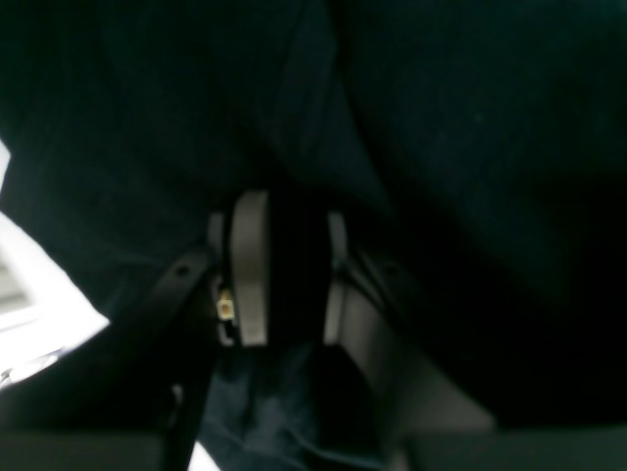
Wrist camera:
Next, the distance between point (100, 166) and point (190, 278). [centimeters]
7.9 centimeters.
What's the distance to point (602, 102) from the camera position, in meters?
0.088 meters.
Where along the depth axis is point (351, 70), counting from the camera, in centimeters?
9.9 centimeters.
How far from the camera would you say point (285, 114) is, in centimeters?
10.3 centimeters.
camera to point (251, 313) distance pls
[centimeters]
9.4 centimeters.
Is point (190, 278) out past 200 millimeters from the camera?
No.
